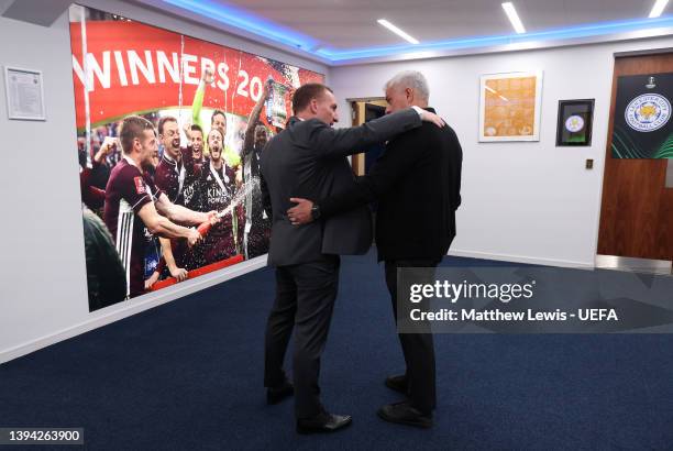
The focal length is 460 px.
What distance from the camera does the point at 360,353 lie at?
2.96 meters

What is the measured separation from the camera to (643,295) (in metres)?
4.15

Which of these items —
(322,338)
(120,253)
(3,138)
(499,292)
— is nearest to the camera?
(322,338)

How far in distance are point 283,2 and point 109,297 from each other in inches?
108

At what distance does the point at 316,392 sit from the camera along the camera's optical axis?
2055 millimetres

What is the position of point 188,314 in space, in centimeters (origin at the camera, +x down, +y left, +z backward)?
(70, 118, -368)

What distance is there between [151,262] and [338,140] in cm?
253

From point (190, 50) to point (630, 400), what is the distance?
4.04 metres

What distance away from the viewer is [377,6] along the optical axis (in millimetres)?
3930

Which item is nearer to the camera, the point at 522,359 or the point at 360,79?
the point at 522,359

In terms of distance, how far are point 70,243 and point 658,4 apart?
5.01m

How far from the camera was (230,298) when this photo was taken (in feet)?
13.3

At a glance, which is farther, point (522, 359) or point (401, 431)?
point (522, 359)

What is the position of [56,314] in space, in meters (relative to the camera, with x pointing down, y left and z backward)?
(0.59, 1.88, -3.11)

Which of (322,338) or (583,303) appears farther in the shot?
(583,303)

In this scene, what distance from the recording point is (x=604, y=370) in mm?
2752

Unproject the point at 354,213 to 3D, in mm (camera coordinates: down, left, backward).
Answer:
(-50, -78, -1996)

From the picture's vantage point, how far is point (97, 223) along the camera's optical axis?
3312 mm

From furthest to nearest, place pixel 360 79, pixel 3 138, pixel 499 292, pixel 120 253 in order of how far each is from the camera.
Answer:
pixel 360 79 → pixel 499 292 → pixel 120 253 → pixel 3 138

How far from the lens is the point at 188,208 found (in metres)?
4.11

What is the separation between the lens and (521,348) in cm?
305

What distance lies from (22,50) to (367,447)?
2.97 meters

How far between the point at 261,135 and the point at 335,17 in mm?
1437
